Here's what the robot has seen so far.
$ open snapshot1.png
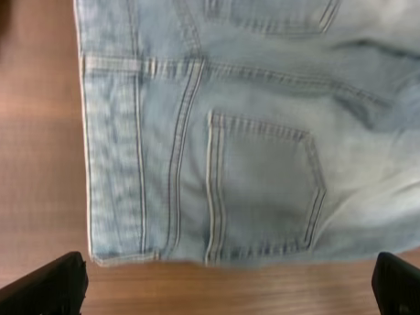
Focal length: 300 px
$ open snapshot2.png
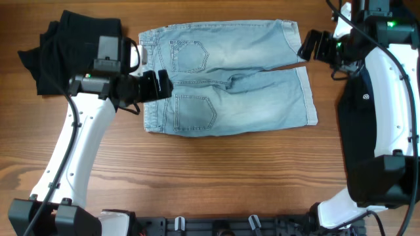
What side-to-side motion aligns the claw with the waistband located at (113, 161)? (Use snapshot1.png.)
Close to 3.8 inches left.
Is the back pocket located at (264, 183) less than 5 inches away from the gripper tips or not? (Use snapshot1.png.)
no
